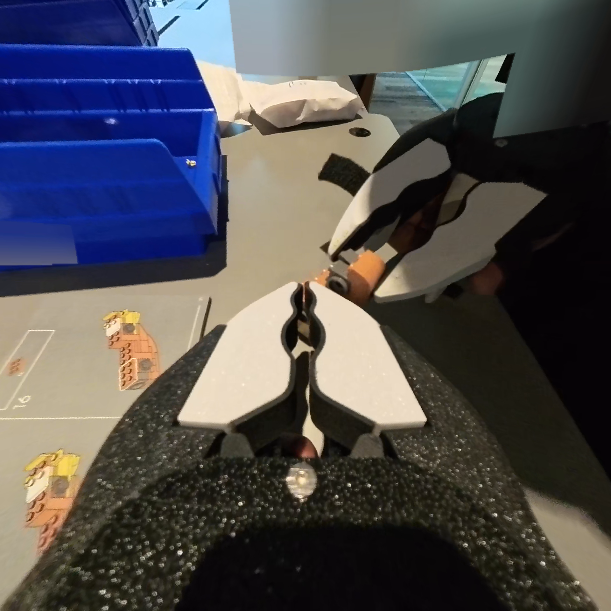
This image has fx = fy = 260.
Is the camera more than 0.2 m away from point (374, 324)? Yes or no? No
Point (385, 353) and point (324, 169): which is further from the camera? point (324, 169)
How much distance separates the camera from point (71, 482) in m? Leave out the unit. 0.136
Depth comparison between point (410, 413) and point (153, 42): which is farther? point (153, 42)
